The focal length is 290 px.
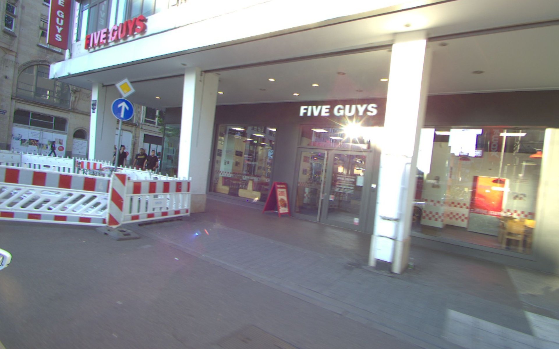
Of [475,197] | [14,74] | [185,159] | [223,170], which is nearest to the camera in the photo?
[185,159]

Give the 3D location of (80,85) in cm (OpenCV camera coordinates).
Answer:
(-873, -408, 1255)

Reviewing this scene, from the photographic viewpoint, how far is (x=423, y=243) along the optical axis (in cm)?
804

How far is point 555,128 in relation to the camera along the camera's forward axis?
21.8 feet

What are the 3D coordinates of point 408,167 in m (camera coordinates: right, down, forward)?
(2.22, -0.25, 5.02)

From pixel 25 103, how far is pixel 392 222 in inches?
1413

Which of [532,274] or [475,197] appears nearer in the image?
[532,274]

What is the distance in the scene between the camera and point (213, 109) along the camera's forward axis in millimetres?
8860

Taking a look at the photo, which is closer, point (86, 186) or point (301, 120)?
point (86, 186)

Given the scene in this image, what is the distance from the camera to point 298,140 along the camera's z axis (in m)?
10.4

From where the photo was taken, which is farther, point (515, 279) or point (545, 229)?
point (545, 229)

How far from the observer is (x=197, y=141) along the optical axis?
8537mm

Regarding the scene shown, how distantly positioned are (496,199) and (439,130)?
3.51 meters

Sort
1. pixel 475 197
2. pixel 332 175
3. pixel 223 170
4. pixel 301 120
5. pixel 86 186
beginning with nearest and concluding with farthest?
pixel 86 186 < pixel 332 175 < pixel 301 120 < pixel 475 197 < pixel 223 170

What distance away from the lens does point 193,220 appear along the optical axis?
25.1 feet

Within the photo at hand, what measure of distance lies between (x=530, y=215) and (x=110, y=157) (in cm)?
1657

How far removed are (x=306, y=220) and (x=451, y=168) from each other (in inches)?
226

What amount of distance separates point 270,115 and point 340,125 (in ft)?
9.78

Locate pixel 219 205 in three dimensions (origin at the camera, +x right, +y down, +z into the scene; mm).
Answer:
(-2342, 859, 10951)

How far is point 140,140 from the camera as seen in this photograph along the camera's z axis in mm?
37325

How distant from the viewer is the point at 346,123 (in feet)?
31.0

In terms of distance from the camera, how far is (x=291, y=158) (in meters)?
10.6

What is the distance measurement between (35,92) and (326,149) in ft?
107
